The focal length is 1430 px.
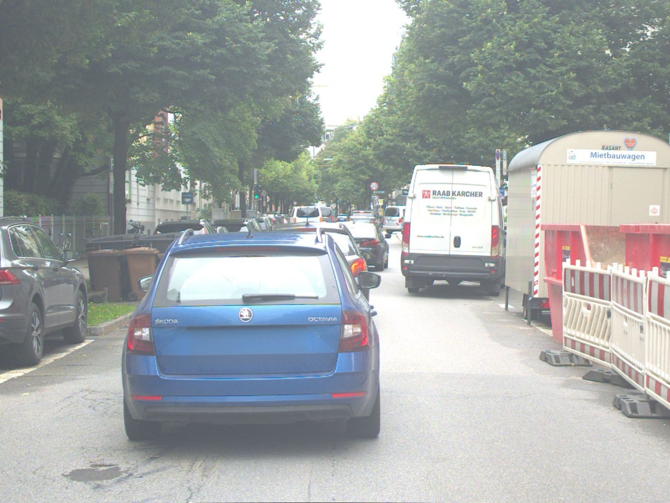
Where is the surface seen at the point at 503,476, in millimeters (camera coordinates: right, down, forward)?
(1019, 1353, 8702)

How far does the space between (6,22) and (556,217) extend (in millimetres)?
8401

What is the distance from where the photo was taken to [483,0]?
34209mm

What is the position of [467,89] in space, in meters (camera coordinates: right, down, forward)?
(3.23, -3.91, 34.94)

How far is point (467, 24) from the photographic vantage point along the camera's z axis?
1361 inches

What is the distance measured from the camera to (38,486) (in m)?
8.30

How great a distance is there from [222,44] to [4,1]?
13154 millimetres

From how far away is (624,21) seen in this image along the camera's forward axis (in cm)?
3583

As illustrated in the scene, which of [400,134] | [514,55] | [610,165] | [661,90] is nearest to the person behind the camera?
[610,165]

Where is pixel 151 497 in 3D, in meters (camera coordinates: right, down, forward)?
(-1.02, 1.36, 8.00)

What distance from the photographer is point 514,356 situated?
1639 cm

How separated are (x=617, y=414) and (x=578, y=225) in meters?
6.58

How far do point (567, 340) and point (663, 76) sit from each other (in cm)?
1813

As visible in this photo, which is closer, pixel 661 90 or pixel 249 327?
pixel 249 327

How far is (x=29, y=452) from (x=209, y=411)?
1.62m

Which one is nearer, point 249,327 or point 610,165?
point 249,327

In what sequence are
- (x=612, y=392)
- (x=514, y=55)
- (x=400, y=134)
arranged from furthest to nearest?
1. (x=400, y=134)
2. (x=514, y=55)
3. (x=612, y=392)

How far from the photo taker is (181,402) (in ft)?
28.7

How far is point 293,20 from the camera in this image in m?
33.2

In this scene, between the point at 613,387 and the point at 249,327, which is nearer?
the point at 249,327

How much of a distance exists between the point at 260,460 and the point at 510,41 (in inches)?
985

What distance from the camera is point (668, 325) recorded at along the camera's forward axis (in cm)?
1124

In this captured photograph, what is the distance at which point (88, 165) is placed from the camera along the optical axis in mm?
50477
